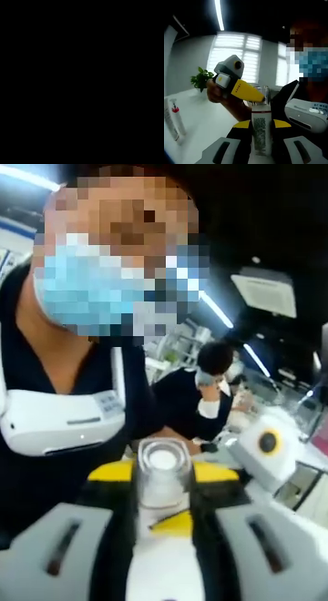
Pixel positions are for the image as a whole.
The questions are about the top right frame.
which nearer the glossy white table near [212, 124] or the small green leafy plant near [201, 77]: glossy white table
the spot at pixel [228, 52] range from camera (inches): 91
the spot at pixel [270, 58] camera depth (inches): 95
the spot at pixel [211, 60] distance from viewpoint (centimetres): 224
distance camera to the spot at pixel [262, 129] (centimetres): 9
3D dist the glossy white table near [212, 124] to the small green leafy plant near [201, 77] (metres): 0.60
